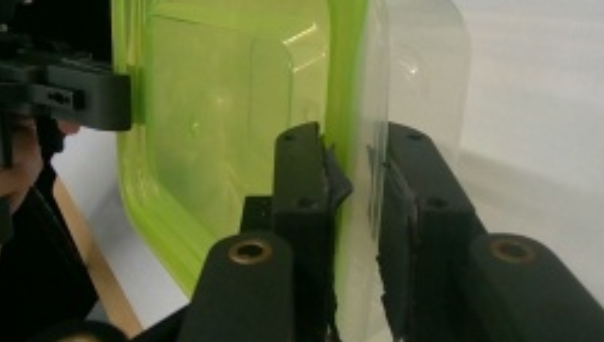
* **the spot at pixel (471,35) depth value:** 0.204 metres
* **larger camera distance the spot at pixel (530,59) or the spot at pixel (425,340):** the spot at pixel (530,59)
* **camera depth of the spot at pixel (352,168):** 0.091 metres
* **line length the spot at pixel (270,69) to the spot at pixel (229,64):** 0.018 metres
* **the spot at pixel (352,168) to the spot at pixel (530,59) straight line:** 0.121 metres
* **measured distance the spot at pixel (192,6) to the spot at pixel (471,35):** 0.108 metres
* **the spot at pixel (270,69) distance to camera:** 0.172 metres
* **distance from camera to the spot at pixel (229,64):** 0.181 metres
